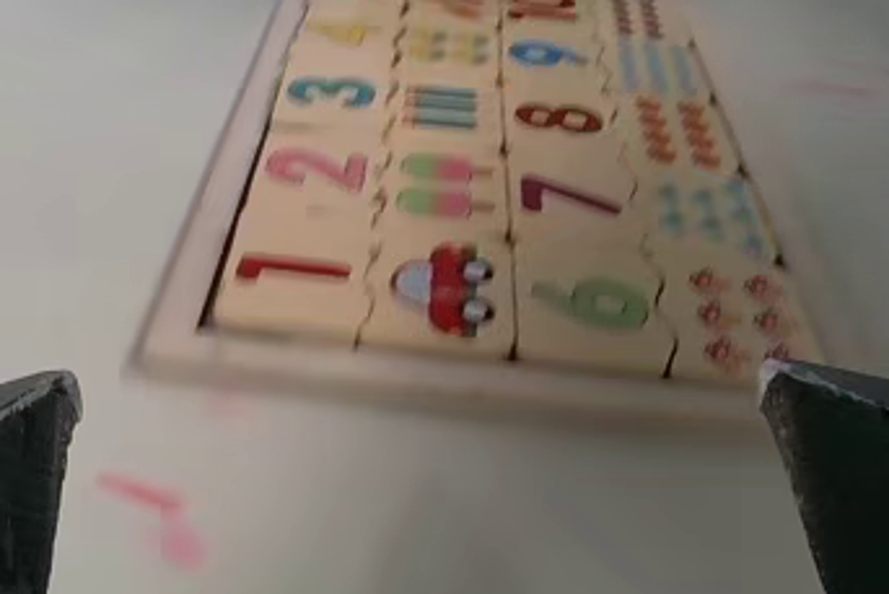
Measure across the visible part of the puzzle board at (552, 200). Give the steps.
Actual size ≈ 12.3 cm
Edge pixels: (213, 167), (770, 222)
Size in the image = sqrt((770 - 213)^2 + (222 - 167)^2) = 560 px
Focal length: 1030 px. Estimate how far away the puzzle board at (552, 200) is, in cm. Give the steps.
Distance from the camera = focal length * actual size / size in the image = 1030 * 12.3 / 560 = 22.6 cm
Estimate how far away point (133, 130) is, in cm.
24.4
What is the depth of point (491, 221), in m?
0.21
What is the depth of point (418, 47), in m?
0.29
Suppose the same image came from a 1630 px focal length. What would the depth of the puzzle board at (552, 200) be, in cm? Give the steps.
Distance from the camera = focal length * actual size / size in the image = 1630 * 12.3 / 560 = 35.8 cm
